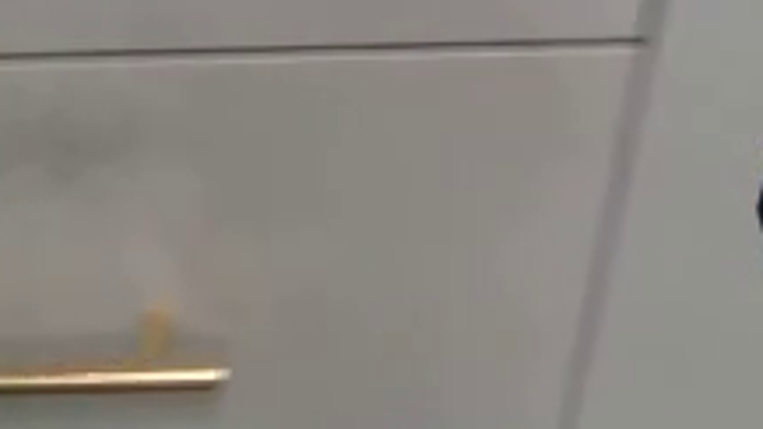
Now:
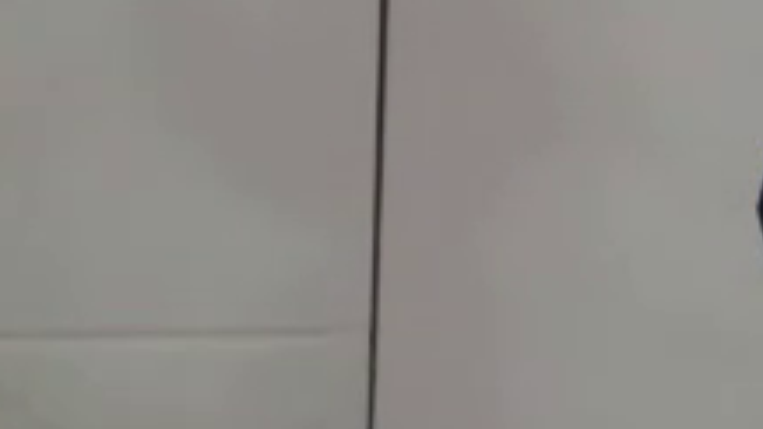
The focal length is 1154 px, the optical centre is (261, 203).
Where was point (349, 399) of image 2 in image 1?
[597, 137]
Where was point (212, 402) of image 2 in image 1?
[432, 145]
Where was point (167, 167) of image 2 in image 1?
out of view
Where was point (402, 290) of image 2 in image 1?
out of view
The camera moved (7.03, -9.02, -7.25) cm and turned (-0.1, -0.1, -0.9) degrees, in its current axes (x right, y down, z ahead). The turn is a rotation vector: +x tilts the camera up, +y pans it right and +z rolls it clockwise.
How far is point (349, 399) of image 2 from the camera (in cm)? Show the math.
In image 1: (597, 137)
Lens distortion: small
With the camera's turn undone = (597, 137) rotated by (0.1, 0.1, 0.9) degrees = (600, 140)
Disparity in y = 140 − 399 = -259 px
Pixels from centre = 140 − 203 = -63 px
Depth = (focal length × move down − pixels from centre × move ahead) / disparity = (1154 × (-9.02) − (-63) × (-7.25)) / (-259) = (-10409.08 − 456.75) / (-259) = -10865.83 / (-259) = 42.0 cm
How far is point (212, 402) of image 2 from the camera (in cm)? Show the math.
In image 1: (432, 145)
Lens distortion: small
With the camera's turn undone = (432, 145) rotated by (0.1, 0.1, 0.9) degrees = (435, 146)
Disparity in y = 146 − 402 = -256 px
Pixels from centre = 146 − 203 = -57 px
Depth = (focal length × move down − pixels from centre × move ahead) / disparity = (1154 × (-9.02) − (-57) × (-7.25)) / (-256) = (-10409.08 − 413.25) / (-256) = -10822.33 / (-256) = 42.3 cm
